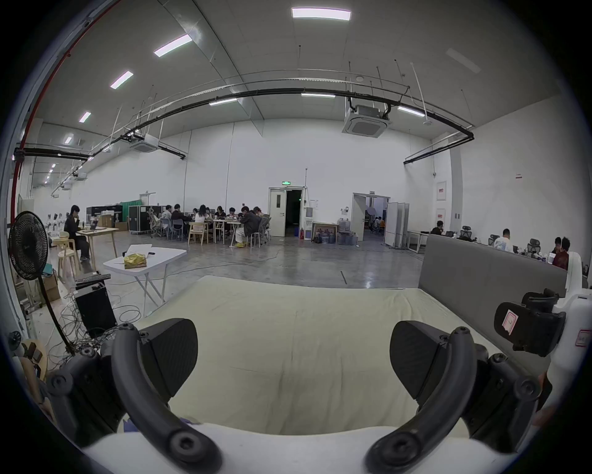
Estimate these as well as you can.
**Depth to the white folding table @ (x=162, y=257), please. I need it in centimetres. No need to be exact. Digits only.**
101

